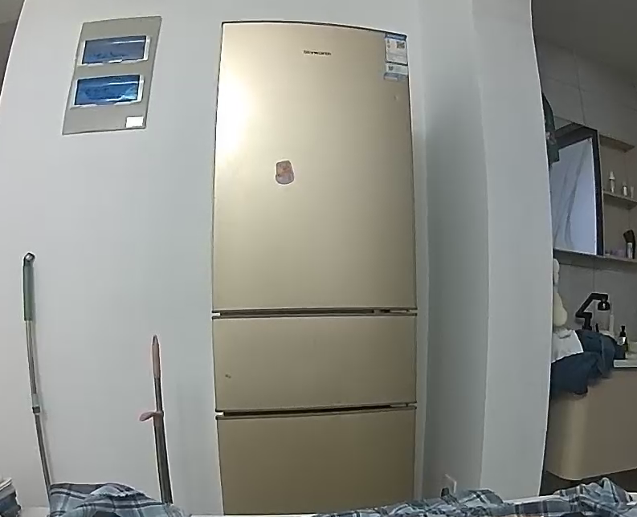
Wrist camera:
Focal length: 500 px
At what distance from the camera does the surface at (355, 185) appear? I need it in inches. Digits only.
49.9
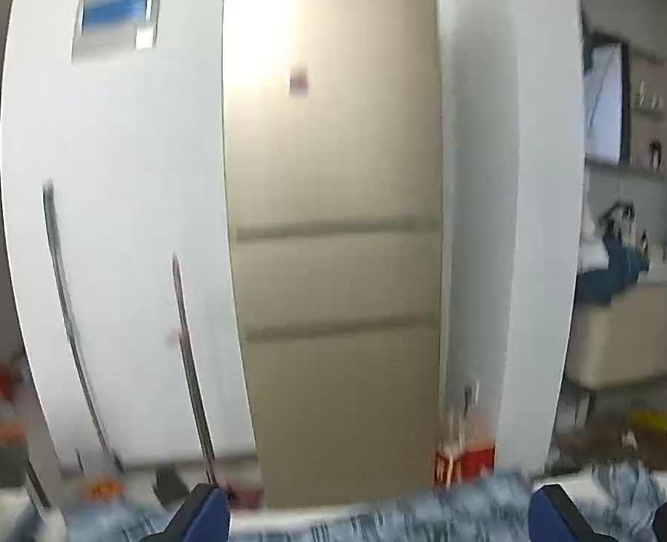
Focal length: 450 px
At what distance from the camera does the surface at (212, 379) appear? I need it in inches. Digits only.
63.0
